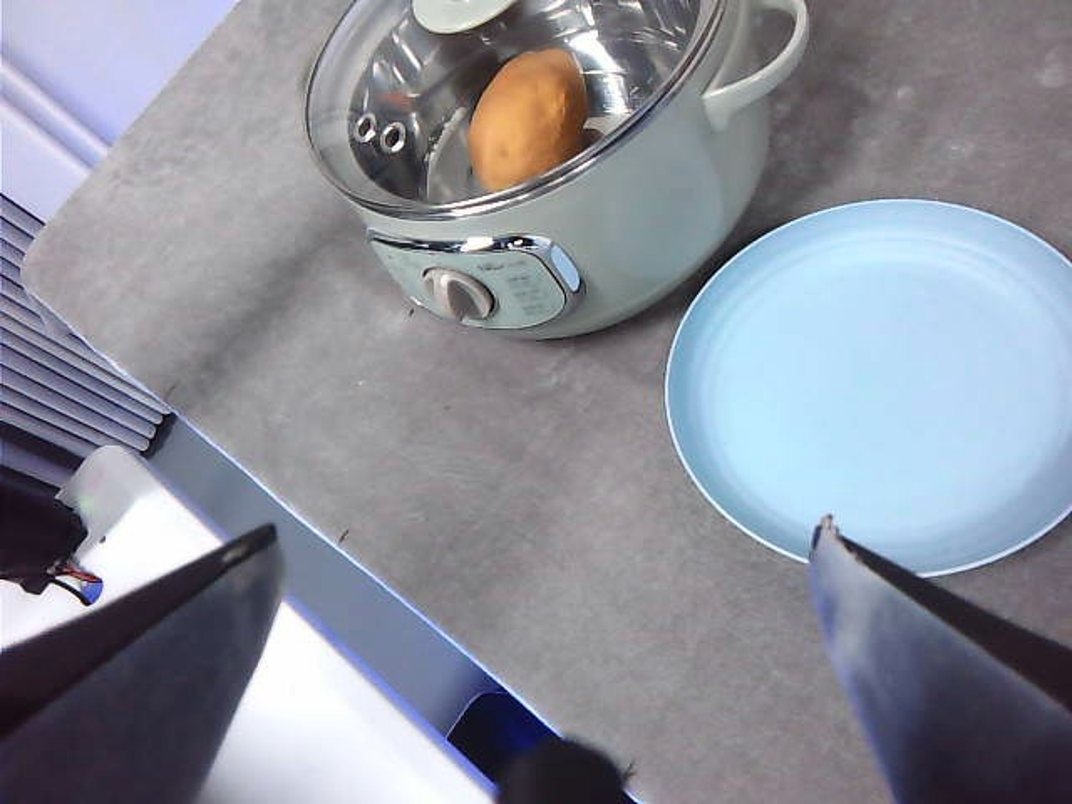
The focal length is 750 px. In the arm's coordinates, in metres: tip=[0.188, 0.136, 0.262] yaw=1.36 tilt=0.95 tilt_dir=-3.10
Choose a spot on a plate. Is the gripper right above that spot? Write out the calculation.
Plate: pixel (881, 376)
Going straight down, the gripper lands at: (728, 732)
Gap right in the picture ≈ 0.098 m
Gap up in the picture ≈ 0.159 m
Picture right, in the arm's axes = (cos(yaw), sin(yaw)) = (cos(1.36), sin(1.36)) = (0.209, 0.978)
Picture up, in the arm's axes = (-sin(yaw), cos(yaw)) = (-0.978, 0.209)
Move = gap right × picture right + gap up × picture up = 0.098 × (0.209, 0.978) + 0.159 × (-0.978, 0.209) = (-0.135, 0.129) m
New position = tip + move = (0.188, 0.136) + (-0.135, 0.129) = (0.053, 0.265) m
Distance to move = √((-0.135)² + 0.129²) = 0.187 m
Lined up (within 0.02 m)? 0.187 ≥ 0.02, so no
